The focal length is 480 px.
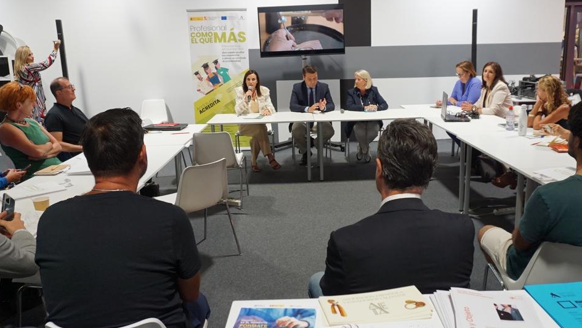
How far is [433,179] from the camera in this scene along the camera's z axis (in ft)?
17.0

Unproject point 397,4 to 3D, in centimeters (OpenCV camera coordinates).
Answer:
(153, -229, 673)

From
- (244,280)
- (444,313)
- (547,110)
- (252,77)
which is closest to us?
(444,313)

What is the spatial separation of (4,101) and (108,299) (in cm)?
248

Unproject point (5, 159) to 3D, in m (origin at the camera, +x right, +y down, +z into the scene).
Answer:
(-3.93, -0.06, 6.78)

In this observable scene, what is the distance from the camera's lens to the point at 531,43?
6.84 metres

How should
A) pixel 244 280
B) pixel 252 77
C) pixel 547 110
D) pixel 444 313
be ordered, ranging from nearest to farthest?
pixel 444 313 < pixel 244 280 < pixel 547 110 < pixel 252 77

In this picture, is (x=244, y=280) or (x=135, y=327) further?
(x=244, y=280)

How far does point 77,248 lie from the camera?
53.2 inches

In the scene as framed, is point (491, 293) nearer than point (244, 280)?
Yes

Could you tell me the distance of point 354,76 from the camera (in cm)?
699

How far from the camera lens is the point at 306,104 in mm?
6121

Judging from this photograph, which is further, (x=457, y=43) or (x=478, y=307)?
(x=457, y=43)

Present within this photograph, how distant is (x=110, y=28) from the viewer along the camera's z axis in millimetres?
6836

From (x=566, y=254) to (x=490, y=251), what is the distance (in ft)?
1.66

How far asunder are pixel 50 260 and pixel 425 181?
114 cm

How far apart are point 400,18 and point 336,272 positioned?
6100 mm

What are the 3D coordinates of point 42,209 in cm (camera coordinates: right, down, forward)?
(-124, 23, 245)

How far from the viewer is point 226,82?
6820 millimetres

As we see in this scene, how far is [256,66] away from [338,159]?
1.93 metres

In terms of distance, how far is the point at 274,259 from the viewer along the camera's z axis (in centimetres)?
336

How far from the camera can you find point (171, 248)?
1402mm

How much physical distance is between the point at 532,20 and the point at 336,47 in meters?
2.92
